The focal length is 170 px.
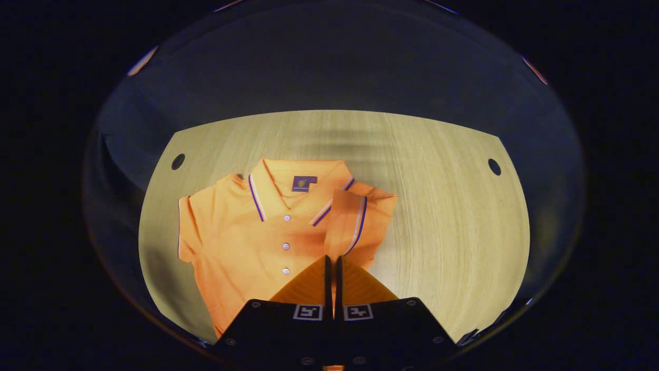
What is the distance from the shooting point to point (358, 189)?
0.270m

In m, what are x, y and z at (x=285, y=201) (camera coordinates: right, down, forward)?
(-0.071, 0.028, 0.265)

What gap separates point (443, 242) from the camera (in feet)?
0.736

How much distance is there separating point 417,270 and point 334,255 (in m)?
0.165

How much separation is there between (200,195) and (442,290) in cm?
48.3

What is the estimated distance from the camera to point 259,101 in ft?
1.036

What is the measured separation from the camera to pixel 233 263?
0.211 metres

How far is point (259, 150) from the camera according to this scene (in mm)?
317

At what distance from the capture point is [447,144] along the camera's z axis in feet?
1.058

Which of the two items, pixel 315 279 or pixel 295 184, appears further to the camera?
pixel 295 184

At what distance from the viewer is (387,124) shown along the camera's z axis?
34.6cm

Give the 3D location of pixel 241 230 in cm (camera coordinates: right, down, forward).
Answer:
(-14.2, 8.0, 23.7)

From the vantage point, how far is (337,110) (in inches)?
14.23

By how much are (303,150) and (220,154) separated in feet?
0.635

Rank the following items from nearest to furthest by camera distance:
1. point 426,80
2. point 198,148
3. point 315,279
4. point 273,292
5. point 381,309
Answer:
point 381,309 → point 315,279 → point 273,292 → point 426,80 → point 198,148

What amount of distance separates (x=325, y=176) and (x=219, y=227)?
0.696ft

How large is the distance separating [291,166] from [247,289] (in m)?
0.249

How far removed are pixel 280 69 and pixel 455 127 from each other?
456mm

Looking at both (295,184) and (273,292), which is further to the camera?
(295,184)

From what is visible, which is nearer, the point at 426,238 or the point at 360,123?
the point at 426,238

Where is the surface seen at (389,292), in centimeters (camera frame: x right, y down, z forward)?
(3.7, 7.6, 8.1)

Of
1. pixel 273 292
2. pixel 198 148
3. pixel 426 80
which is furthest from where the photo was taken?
pixel 198 148

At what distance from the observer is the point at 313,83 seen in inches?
10.64
